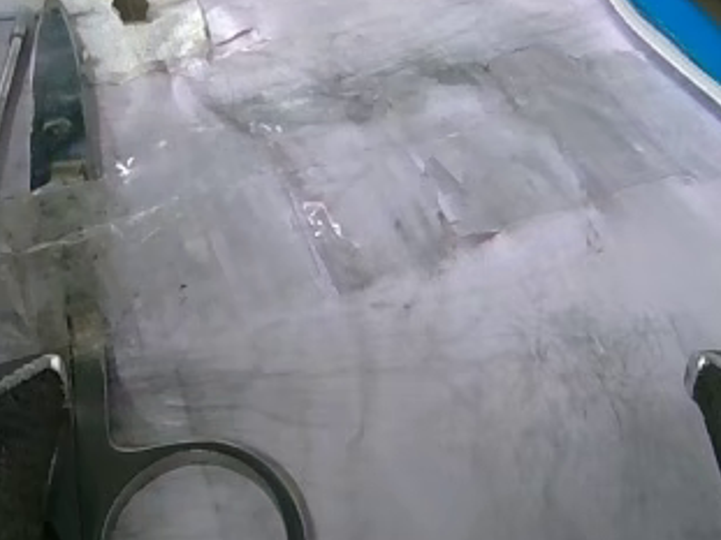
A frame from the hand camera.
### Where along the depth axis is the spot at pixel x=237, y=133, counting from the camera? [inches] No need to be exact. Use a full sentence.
As far as I can tell, the spot at pixel x=237, y=133 is 5 inches from the camera.

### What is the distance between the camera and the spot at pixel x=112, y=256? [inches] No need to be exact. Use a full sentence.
The z-distance from the camera to the spot at pixel x=112, y=256 is 5 inches.

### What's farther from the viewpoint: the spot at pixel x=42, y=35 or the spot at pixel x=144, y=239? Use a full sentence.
As for the spot at pixel x=42, y=35 and the spot at pixel x=144, y=239, the farther away is the spot at pixel x=42, y=35.

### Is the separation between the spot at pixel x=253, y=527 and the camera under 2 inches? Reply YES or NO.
NO

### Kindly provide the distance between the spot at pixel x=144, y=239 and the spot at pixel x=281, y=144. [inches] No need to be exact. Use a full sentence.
Measured point to point, the spot at pixel x=144, y=239 and the spot at pixel x=281, y=144 are 1 inch apart.

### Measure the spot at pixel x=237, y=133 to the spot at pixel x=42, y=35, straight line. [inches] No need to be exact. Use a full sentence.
In the real scene, the spot at pixel x=237, y=133 and the spot at pixel x=42, y=35 are separated by 2 inches, point to point.

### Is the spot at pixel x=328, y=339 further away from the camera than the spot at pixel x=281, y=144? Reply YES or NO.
NO

